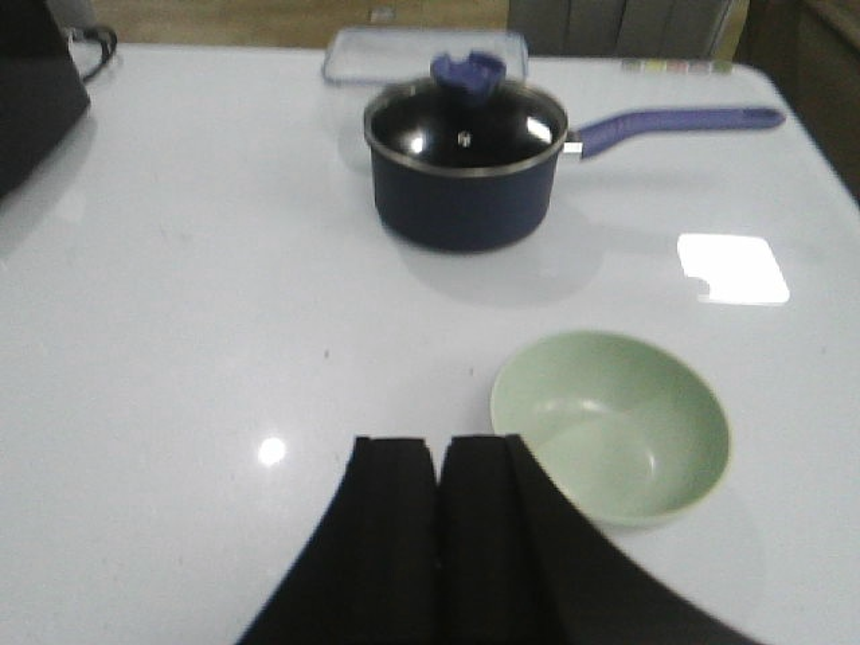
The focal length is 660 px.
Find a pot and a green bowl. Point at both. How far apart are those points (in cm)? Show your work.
Pot: pixel (466, 141), depth ≈ 52.1 cm
Green bowl: pixel (620, 422), depth ≈ 43.6 cm
Difference across the image ≈ 22.7 cm
Depth difference = 52.1 - 43.6 = 8.5 cm
Total distance = sqrt(difference across the image^2 + depth difference^2) = sqrt(22.7^2 + 8.5^2) = 24.2 cm
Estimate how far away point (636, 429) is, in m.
0.43
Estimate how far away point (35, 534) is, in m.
0.39
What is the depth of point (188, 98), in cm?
75.9
